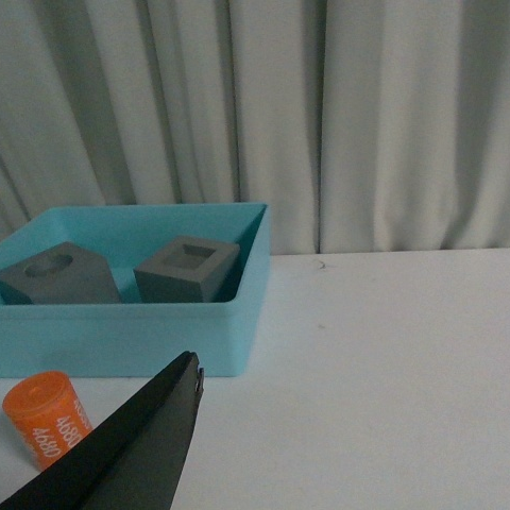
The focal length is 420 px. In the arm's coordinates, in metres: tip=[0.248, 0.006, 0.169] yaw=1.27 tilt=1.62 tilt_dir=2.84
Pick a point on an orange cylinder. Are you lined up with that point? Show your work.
Orange cylinder: at (43, 406)
Where the gripper would land if lowered vertically: below the picture
Gap right in the picture ~ -0.225 m
Gap up in the picture ~ 0.153 m
Picture right, in the arm's axes = (cos(yaw), sin(yaw)) = (cos(1.27), sin(1.27)) = (0.296, 0.955)
Picture up, in the arm's axes = (-sin(yaw), cos(yaw)) = (-0.955, 0.296)
Move = gap right * picture right + gap up * picture up = -0.225 * (0.296, 0.955) + 0.153 * (-0.955, 0.296) = (-0.213, -0.170) m
Target = tip + move = (0.248, 0.006) + (-0.213, -0.170) = (0.035, -0.164) m
Length of the move = sqrt((-0.213)**2 + (-0.170)**2) = 0.273 m
Lined up (within 0.02 m)? 0.273 >= 0.02, so no
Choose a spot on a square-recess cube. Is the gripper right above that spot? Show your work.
Square-recess cube: at (188, 271)
Where the gripper would land if lowered vertically: below the picture
Gap right in the picture ~ -0.161 m
Gap up in the picture ~ 0.336 m
Picture right, in the arm's axes = (cos(yaw), sin(yaw)) = (cos(1.27), sin(1.27)) = (0.296, 0.955)
Picture up, in the arm's axes = (-sin(yaw), cos(yaw)) = (-0.955, 0.296)
Move = gap right * picture right + gap up * picture up = -0.161 * (0.296, 0.955) + 0.336 * (-0.955, 0.296) = (-0.369, -0.054) m
Target = tip + move = (0.248, 0.006) + (-0.369, -0.054) = (-0.121, -0.048) m
Length of the move = sqrt((-0.369)**2 + (-0.054)**2) = 0.373 m
Lined up (within 0.02 m)? 0.373 >= 0.02, so no
